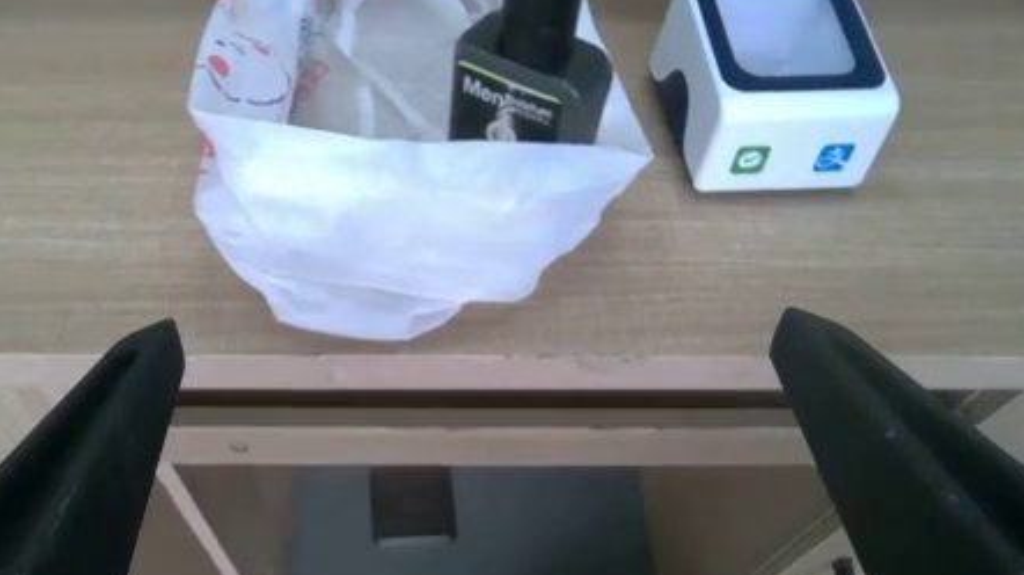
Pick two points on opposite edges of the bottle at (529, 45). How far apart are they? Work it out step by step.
True span ≈ 5.8 cm
Edges: (457, 43), (596, 47)
Span in pixels = √((596 - 457)² + (47 - 43)²) = 139 px
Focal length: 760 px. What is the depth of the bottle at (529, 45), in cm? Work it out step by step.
Depth = focal length × true span / span in pixels = 760 × 5.8 / 139 = 31.7 cm
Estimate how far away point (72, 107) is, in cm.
44.4
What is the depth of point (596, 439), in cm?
45.9
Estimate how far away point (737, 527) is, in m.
0.770
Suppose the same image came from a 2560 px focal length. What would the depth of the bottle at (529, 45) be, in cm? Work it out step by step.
Depth = focal length × true span / span in pixels = 2560 × 5.8 / 139 = 106.8 cm
